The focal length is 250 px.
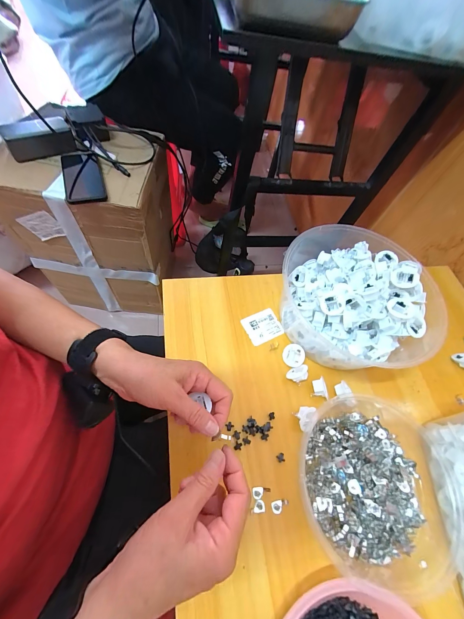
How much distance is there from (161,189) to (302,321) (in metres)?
0.508

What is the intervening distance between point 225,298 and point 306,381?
0.588 ft

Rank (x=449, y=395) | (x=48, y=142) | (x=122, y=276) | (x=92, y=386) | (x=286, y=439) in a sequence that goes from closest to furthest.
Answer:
(x=92, y=386)
(x=286, y=439)
(x=449, y=395)
(x=48, y=142)
(x=122, y=276)

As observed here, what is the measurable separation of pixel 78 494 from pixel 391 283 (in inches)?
18.85

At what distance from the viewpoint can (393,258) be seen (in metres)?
0.396

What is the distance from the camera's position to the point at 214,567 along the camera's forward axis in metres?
0.179

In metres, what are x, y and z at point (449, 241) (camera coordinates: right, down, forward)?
(0.489, -0.153, 0.558)

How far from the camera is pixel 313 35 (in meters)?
0.374

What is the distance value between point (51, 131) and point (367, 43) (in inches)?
23.38

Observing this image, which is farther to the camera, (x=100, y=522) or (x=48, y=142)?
(x=48, y=142)

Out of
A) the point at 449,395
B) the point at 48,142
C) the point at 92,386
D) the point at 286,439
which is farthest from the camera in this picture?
the point at 48,142

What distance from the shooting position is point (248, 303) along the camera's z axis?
42.0cm

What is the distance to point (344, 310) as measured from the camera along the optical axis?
1.136 feet

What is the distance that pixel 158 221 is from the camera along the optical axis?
69.0cm

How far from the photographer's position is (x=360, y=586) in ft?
0.778

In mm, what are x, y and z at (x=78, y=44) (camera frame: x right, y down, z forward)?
(-335, -578, 540)

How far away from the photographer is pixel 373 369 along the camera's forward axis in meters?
0.390

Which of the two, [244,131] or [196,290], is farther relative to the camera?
[244,131]

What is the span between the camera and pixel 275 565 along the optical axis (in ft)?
0.867

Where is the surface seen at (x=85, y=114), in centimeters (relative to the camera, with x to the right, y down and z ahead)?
(-32.4, -43.1, 54.8)

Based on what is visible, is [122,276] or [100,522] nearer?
[100,522]

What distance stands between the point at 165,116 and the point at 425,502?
1.082 m

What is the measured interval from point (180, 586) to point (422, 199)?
80.0cm
